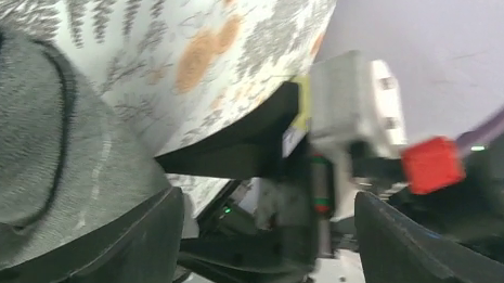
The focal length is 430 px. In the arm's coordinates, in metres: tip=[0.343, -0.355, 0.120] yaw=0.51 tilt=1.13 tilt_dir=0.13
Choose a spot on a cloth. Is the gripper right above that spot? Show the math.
Cloth: pixel (39, 165)
Where the gripper would land: (98, 112)
Gap right in the image ≈ -0.027 m
Gap up in the image ≈ 0.008 m, after correcting for the viewing angle (in raw pixels, the point is below the landing spot)
Image right, in the arm's axes = (cos(yaw), sin(yaw)) = (cos(0.51), sin(0.51)) = (0.873, 0.488)
Image up, in the arm's axes = (-sin(yaw), cos(yaw)) = (-0.488, 0.873)
Move = gap right × image right + gap up × image up = -0.027 × (0.873, 0.488) + 0.008 × (-0.488, 0.873) = (-0.027, -0.006) m
Target = tip + move = (0.343, -0.355) + (-0.027, -0.006) = (0.316, -0.361) m
Distance to move = √((-0.027)² + (-0.006)²) = 0.028 m
Lined up (within 0.02 m)? 0.028 ≥ 0.02, so no
